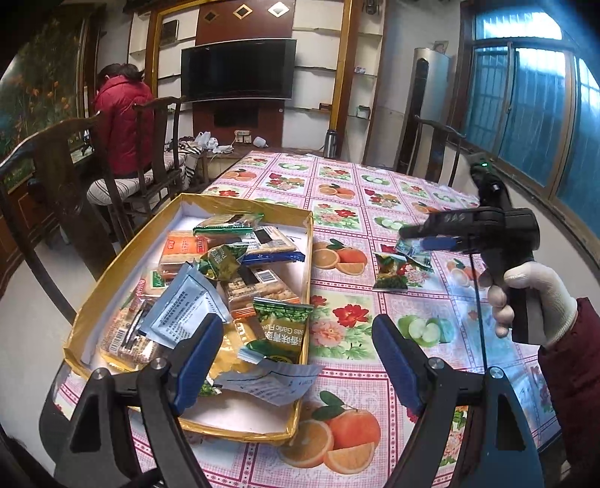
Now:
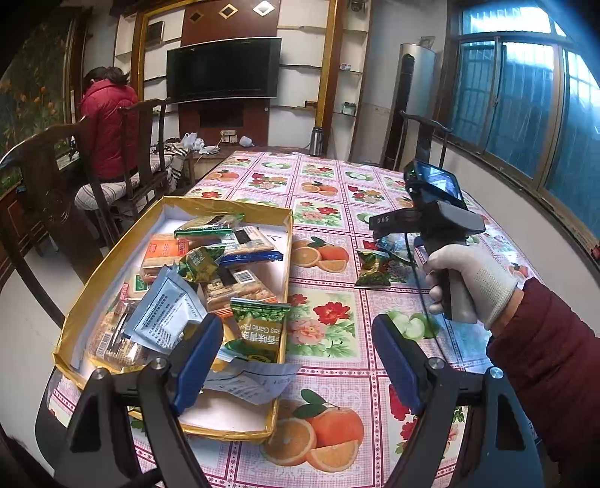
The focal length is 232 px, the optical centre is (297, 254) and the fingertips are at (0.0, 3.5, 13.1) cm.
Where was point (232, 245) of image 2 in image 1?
[254, 244]
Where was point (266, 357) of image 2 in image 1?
[288, 358]
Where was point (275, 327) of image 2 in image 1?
[298, 328]
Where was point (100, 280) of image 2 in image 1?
[114, 275]
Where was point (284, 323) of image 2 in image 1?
[307, 324]
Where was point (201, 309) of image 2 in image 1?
[223, 308]
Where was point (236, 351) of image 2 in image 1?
[257, 351]
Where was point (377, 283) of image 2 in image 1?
[395, 287]
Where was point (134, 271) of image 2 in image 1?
[150, 267]
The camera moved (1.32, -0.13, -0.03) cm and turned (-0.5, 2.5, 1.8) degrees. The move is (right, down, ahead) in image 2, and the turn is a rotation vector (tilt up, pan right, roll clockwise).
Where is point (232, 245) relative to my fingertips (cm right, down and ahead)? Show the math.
In image 1: (254, 244)
Lens distortion: too large to triangulate
Estimated depth ~ 25.6 cm
Right of the camera ~ -7.4 cm
Down from the camera ~ -1.0 cm
Offset = (right, down, depth) - fingertips = (-7.4, -1.0, 25.6) - (0.0, 3.5, 13.1) = (-7.4, -4.5, 12.5) cm
Between the fingers? no
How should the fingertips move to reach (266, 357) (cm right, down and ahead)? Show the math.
In image 1: (288, 358)
Lens distortion: too large to triangulate
Estimated depth ~ 17.8 cm
Right of the camera ~ -2.5 cm
Down from the camera ~ 8.6 cm
Offset = (right, down, depth) - fingertips = (-2.5, 8.6, 17.8) - (0.0, 3.5, 13.1) = (-2.5, 5.1, 4.7) cm
Between the fingers? no
